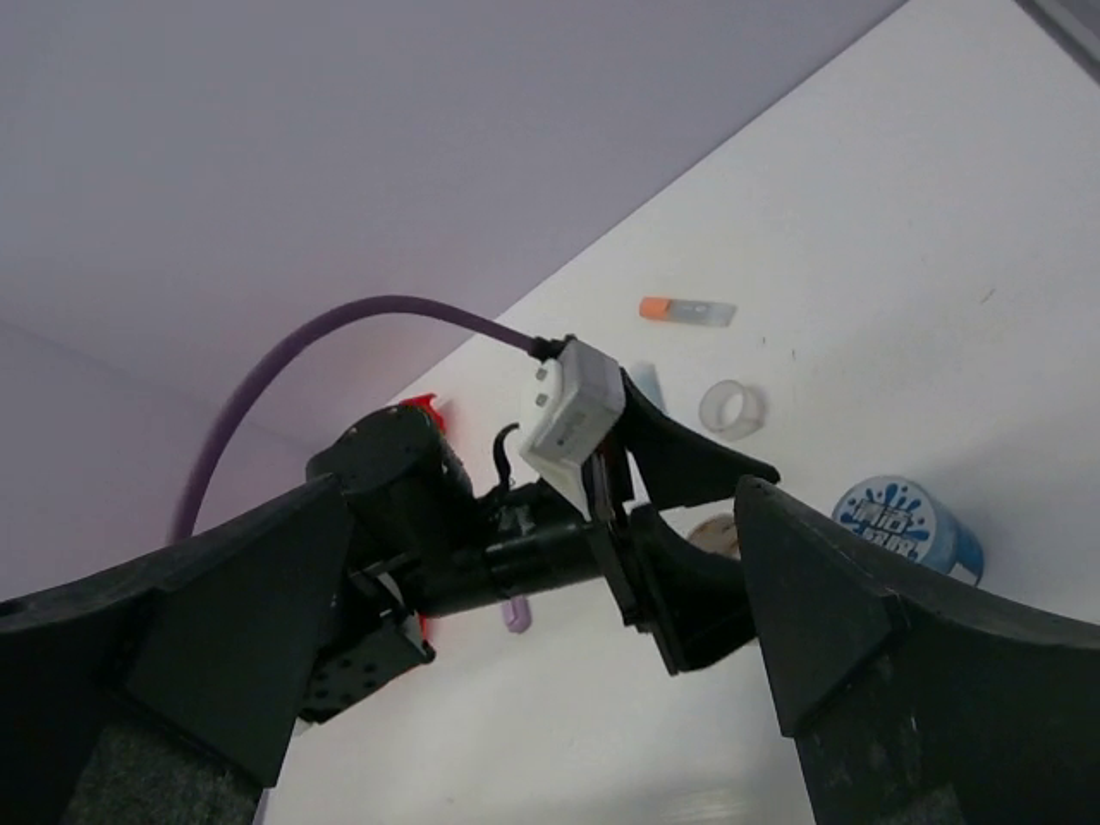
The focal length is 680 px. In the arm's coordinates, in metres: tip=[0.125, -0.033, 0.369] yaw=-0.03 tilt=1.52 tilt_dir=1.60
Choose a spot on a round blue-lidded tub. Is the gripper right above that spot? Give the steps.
Round blue-lidded tub: at (891, 511)
Going straight down, the gripper lands at: (1040, 722)
Offset right in the image ≈ -0.020 m
Offset up in the image ≈ 0.105 m
Image right, in the arm's axes = (cos(yaw), sin(yaw)) = (cos(-0.03), sin(-0.03)) = (1.000, -0.030)
Image up, in the arm's axes = (-sin(yaw), cos(yaw)) = (0.030, 1.000)
Move = offset right × image right + offset up × image up = -0.020 × (1.000, -0.030) + 0.105 × (0.030, 1.000) = (-0.017, 0.106) m
Target = tip + move = (0.125, -0.033) + (-0.017, 0.106) = (0.108, 0.073) m
Distance to move = √((-0.017)² + 0.106²) = 0.107 m
Lined up (within 0.02 m)? 0.107 ≥ 0.02, so no
